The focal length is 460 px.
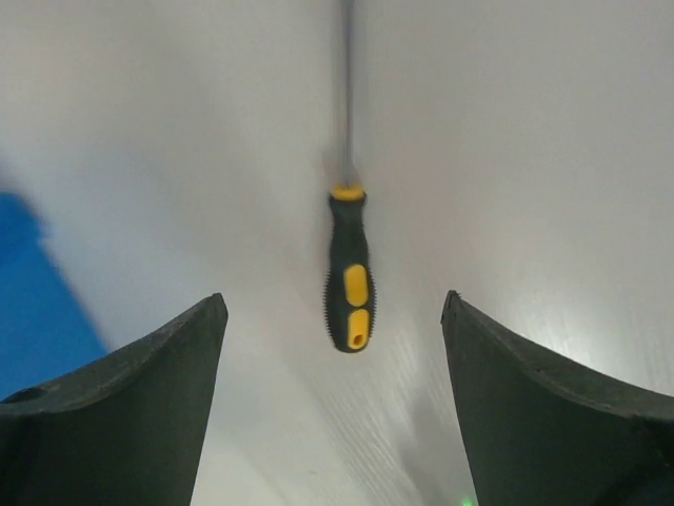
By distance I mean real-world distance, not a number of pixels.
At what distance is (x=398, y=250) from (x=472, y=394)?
147mm

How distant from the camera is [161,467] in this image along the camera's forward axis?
0.093m

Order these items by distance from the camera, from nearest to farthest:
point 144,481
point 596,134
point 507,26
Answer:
point 144,481 → point 507,26 → point 596,134

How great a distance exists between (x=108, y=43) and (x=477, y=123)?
180 millimetres

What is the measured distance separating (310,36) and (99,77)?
0.349ft

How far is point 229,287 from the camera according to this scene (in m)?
0.280

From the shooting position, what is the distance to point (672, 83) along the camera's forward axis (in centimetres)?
20.4

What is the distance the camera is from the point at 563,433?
7.1 centimetres

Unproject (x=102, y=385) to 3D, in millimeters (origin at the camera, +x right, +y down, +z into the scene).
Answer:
(-41, 23, 78)

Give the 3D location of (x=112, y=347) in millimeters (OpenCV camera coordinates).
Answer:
(-156, 65, 314)

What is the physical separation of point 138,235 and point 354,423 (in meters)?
0.201

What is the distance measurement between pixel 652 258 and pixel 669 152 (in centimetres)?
6.2

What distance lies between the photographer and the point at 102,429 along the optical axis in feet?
0.230

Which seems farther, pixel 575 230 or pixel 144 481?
pixel 575 230

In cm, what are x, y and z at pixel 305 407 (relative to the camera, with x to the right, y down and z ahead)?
(-2.3, 11.3, 33.2)

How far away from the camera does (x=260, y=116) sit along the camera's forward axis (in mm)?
225

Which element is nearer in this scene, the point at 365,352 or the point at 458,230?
the point at 458,230

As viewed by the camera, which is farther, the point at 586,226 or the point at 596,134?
the point at 586,226

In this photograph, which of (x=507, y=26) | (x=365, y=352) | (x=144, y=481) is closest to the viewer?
(x=144, y=481)

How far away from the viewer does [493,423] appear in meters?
0.102

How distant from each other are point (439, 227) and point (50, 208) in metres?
0.223

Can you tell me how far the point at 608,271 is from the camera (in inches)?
10.07

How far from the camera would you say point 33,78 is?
224 mm
